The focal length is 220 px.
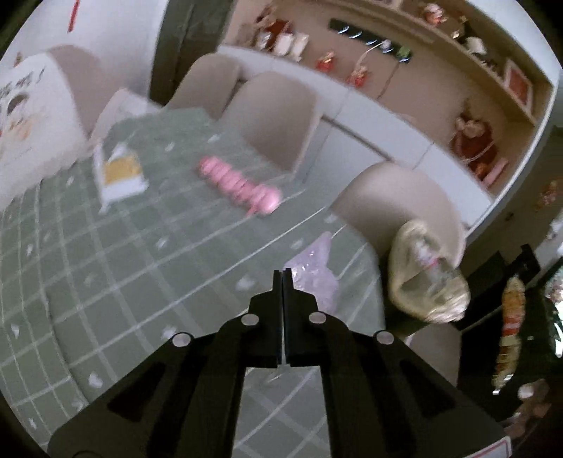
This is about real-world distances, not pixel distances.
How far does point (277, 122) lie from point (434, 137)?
841 mm

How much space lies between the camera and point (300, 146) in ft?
2.60

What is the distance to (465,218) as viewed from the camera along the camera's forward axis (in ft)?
2.38

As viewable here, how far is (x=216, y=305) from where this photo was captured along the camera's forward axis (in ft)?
0.66

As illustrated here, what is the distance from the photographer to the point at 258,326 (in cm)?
7.5

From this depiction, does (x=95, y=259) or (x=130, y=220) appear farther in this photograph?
(x=130, y=220)

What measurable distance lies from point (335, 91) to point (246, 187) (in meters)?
0.78

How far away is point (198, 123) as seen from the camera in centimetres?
44.6

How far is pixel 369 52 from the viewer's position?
807 mm

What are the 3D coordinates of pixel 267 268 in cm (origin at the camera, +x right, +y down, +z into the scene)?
(-1.5, 5.2, 25.5)

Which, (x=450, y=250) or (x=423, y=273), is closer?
(x=423, y=273)

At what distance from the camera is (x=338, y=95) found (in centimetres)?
79.9

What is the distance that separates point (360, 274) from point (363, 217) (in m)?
0.18

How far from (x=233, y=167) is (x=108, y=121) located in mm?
344

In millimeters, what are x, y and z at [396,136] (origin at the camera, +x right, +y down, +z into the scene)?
(492, -371, 760)

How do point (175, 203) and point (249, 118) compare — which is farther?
point (249, 118)

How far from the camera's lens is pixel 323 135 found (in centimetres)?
93.7

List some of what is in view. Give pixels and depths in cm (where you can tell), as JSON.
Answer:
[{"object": "green checked table", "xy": [106, 282], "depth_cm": 16.5}, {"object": "crumpled lilac plastic wrapper", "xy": [315, 278]}]
